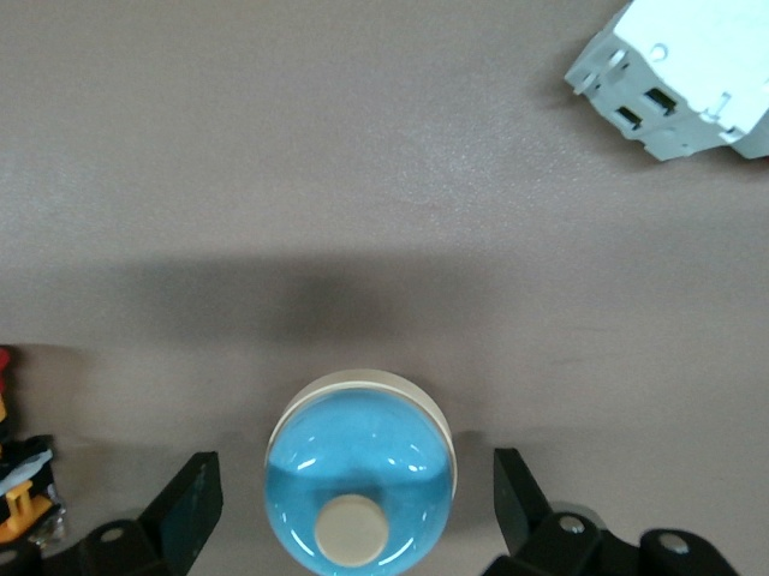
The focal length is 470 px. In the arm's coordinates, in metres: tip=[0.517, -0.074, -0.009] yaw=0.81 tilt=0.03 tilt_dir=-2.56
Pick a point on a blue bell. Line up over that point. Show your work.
Blue bell: pixel (361, 468)
Going straight down, the gripper lands at: (356, 458)
Offset right in the picture ≈ 0.005 m
Offset up in the picture ≈ 0.015 m, ignoring height (the point only appears below the landing spot because of the viewpoint)
Picture right, in the arm's axes = (cos(yaw), sin(yaw)) = (cos(0.81), sin(0.81)) = (0.689, 0.724)
Picture up, in the arm's axes = (-sin(yaw), cos(yaw)) = (-0.724, 0.689)
Move = offset right × picture right + offset up × picture up = 0.005 × (0.689, 0.724) + 0.015 × (-0.724, 0.689) = (-0.007, 0.014) m
Target = tip + move = (0.517, -0.074) + (-0.007, 0.014) = (0.510, -0.060) m
Length of the move = √((-0.007)² + 0.014²) = 0.016 m
Lined up already (within 0.02 m)? 0.016 < 0.02, so yes
